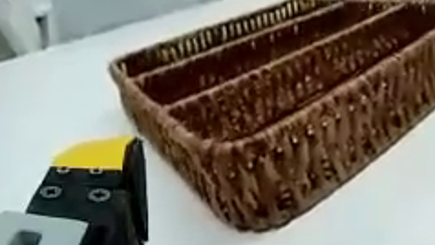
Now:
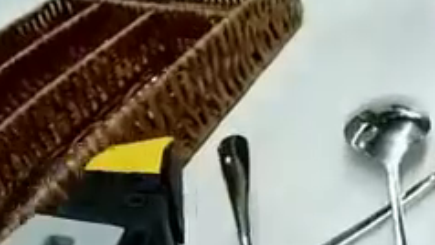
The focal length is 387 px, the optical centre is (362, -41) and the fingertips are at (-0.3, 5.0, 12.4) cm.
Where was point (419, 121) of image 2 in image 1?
out of view
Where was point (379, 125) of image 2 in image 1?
out of view
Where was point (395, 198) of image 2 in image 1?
out of view
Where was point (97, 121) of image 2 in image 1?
[355, 74]
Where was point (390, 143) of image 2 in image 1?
out of view
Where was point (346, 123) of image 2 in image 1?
out of view
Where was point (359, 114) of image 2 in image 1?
out of view
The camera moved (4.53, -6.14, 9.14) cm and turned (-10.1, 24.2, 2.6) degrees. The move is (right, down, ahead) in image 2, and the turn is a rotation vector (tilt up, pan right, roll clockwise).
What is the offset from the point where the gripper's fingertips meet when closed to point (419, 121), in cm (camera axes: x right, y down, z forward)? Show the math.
Same point in image 1: out of view, so can't triangulate
Depth by eye ~ 18.9 cm
Right of the camera ~ 3.0 cm
Down from the camera ~ 8.5 cm
From the fingertips = (right, down, depth) - fingertips = (3.0, 8.5, 18.9) - (-0.3, 5.0, 12.4) = (3.3, 3.5, 6.5) cm
Is that point where the fingertips would close? no
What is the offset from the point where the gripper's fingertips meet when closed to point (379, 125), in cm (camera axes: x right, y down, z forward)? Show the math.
Same point in image 1: out of view, so can't triangulate
Depth by eye ~ 19.0 cm
Right of the camera ~ 0.9 cm
Down from the camera ~ 8.7 cm
From the fingertips = (right, down, depth) - fingertips = (0.9, 8.7, 19.0) - (-0.3, 5.0, 12.4) = (1.2, 3.7, 6.6) cm
Is that point where the fingertips would close? no
